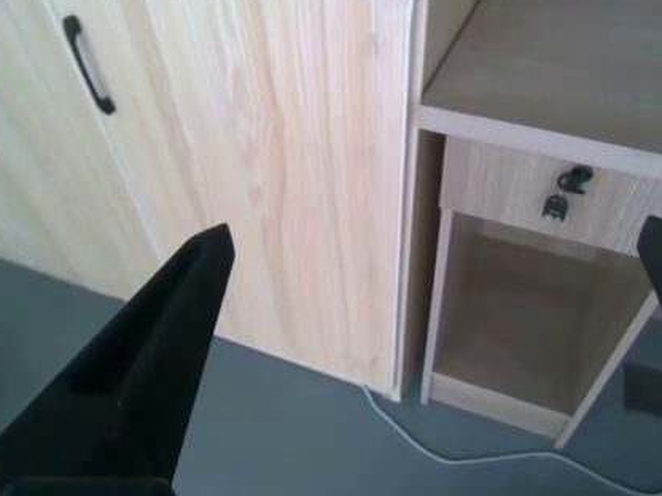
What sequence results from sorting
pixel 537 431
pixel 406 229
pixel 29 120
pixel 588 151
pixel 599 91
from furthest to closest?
pixel 537 431 > pixel 29 120 > pixel 406 229 > pixel 599 91 > pixel 588 151

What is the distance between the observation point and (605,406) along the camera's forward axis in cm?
94.0

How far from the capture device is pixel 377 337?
0.813 m

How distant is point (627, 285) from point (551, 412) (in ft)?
0.924

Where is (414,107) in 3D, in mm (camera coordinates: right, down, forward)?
(85, -141, 522)

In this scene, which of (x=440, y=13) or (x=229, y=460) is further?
(x=229, y=460)

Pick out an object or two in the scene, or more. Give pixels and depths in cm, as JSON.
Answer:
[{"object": "cabinets", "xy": [306, 155], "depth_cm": 60.6}]

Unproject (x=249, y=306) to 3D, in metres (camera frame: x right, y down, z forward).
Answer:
(-0.135, 0.100, 0.895)

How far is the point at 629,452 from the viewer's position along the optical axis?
0.886 meters

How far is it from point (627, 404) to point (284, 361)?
67.8 centimetres

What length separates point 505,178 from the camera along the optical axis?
0.533 metres

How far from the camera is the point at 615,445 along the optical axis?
0.894m

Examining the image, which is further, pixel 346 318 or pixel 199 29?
pixel 346 318

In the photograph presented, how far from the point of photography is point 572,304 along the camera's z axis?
0.963 m

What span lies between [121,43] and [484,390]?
0.742 metres

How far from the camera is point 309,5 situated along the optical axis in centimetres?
48.0

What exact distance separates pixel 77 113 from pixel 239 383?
1.875 feet

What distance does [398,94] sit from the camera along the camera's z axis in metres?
0.505
